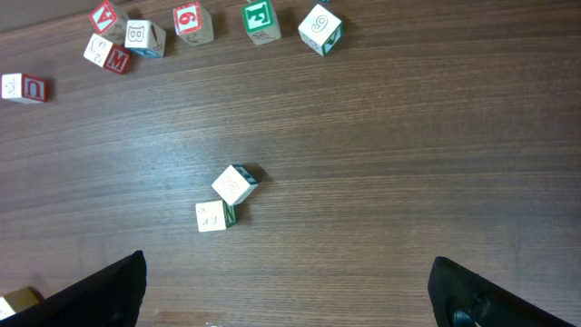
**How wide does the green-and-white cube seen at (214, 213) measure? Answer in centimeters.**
It measures about 3.7 cm.

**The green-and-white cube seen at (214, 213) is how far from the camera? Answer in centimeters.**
That's 29.7 cm.

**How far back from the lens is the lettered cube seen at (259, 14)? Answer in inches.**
11.4 in or so.

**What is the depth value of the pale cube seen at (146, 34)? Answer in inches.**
12.4 in or so.

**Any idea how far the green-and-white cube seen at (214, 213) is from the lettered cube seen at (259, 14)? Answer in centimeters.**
My estimate is 20.2 cm.

